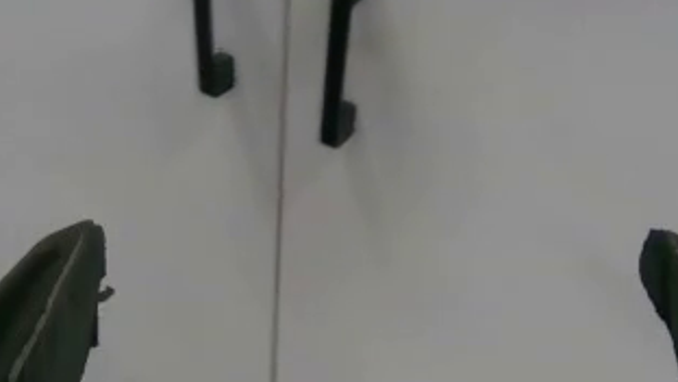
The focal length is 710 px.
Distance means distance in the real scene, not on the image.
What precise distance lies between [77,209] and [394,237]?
0.29 m

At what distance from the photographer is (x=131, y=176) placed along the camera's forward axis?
1.726 ft

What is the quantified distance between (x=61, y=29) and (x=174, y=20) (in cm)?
9.9

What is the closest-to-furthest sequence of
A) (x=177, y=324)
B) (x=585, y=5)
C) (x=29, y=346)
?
(x=29, y=346) < (x=585, y=5) < (x=177, y=324)

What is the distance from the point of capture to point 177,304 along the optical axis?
590 mm

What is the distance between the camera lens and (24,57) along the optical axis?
1.666ft

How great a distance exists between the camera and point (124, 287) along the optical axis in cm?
61.3

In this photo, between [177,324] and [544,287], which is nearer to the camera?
[544,287]

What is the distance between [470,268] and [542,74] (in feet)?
0.43

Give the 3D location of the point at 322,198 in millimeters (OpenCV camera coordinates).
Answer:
(-11, 5, 450)

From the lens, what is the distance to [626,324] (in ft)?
1.30

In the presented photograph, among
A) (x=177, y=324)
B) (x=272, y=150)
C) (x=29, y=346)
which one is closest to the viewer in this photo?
(x=29, y=346)

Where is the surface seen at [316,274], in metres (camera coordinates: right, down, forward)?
(-0.017, 0.059, 0.492)

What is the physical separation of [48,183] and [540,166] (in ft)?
1.32

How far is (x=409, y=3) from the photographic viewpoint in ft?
1.17

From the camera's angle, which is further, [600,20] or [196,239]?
[196,239]

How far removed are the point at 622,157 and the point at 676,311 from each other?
250mm

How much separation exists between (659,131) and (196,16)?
9.49 inches

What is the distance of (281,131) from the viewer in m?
0.43

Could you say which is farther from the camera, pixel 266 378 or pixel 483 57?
pixel 266 378

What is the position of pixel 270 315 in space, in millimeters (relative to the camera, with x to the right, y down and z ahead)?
(-54, 97, 540)

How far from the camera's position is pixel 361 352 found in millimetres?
515

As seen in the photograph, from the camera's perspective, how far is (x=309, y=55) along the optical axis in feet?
1.30
